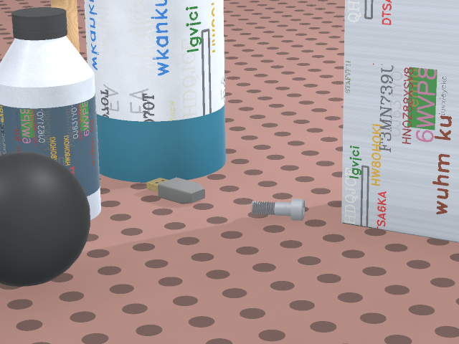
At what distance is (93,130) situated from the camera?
668 millimetres

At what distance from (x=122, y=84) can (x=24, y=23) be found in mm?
97

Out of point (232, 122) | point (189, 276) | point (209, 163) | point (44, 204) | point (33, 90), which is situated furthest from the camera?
point (232, 122)

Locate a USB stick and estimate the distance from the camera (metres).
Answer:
(177, 190), 0.699 metres

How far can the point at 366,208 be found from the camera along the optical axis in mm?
655

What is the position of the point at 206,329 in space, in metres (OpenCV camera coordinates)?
(-0.011, 0.072, 0.537)

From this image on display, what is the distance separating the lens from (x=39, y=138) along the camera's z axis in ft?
2.12

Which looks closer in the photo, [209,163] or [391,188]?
[391,188]

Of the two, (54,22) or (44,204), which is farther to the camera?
(54,22)

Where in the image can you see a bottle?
[50, 98]

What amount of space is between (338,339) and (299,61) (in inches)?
22.23

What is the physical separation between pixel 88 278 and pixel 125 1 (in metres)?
0.19

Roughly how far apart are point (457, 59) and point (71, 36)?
38.4 centimetres

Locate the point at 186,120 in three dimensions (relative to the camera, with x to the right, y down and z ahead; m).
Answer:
(-0.027, -0.032, 0.732)

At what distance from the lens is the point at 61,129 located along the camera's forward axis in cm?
64.9

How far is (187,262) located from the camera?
614mm

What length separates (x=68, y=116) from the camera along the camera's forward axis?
2.129 ft

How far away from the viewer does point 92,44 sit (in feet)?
2.41

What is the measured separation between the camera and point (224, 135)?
76.7 centimetres
